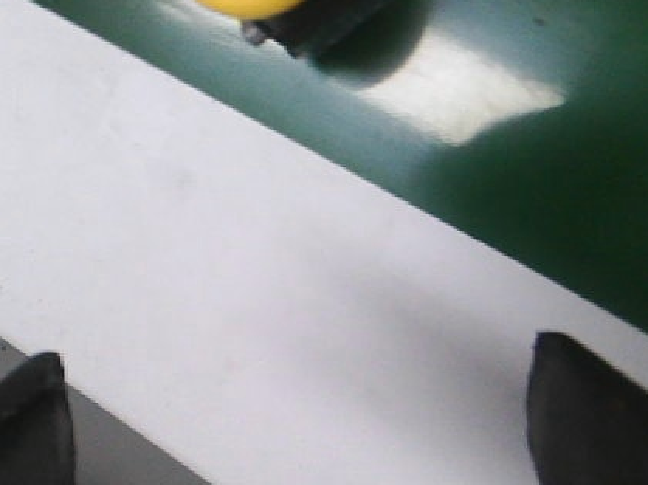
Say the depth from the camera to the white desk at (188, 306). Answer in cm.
30.3 cm.
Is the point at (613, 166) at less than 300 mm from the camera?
Yes.
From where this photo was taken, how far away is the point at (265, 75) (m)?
0.222 m.
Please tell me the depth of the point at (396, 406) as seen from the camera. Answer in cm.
28.5 cm.
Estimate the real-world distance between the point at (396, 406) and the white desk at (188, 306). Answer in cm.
8.9 cm.
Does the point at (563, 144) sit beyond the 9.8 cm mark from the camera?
Yes.
